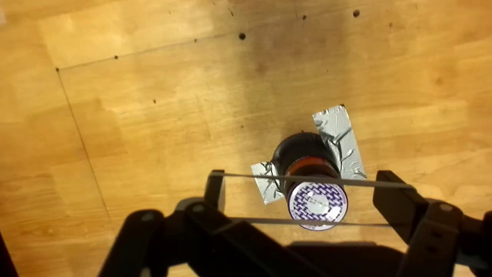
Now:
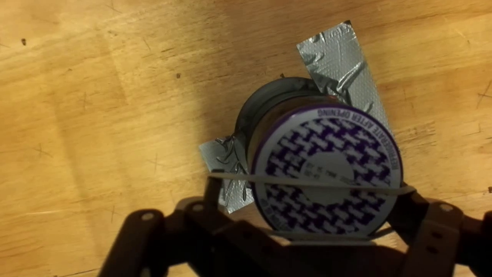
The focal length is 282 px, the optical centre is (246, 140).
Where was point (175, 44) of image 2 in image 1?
[241, 109]
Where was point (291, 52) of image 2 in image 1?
[308, 118]
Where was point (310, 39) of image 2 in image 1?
[320, 112]
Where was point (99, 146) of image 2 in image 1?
[193, 162]
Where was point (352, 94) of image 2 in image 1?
[342, 144]
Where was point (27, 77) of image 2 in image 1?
[154, 121]
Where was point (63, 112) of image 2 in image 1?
[173, 141]
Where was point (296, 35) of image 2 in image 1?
[312, 109]
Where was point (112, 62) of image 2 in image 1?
[204, 116]
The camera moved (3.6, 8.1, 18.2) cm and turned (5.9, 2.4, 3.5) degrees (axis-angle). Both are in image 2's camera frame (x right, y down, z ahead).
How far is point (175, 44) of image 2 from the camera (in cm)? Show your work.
Same point in image 1: (241, 109)
Lens distortion: small
Without the rotation = (241, 109) rotated by (-5.9, -2.4, -3.5) degrees = (228, 139)
Disparity in y = 139 - 44 = 95 px
Pixels from centre = 139 - 140 = -1 px
Depth = (focal length × move down - pixels from centre × move ahead) / disparity = (282 × 8.1 - (-1) × 18.2) / 95 = (2284.2 - (-18.2)) / 95 = 2302.4 / 95 = 24.2 cm
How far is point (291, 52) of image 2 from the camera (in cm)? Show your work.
Same point in image 1: (308, 118)
Lens distortion: small
Without the rotation = (308, 118) rotated by (-5.9, -2.4, -3.5) degrees = (295, 144)
Disparity in y = 144 - 52 = 92 px
Pixels from centre = 144 - 140 = 4 px
Depth = (focal length × move down - pixels from centre × move ahead) / disparity = (282 × 8.1 - 4 × 18.2) / 92 = (2284.2 - 72.8) / 92 = 2211.4 / 92 = 24.0 cm
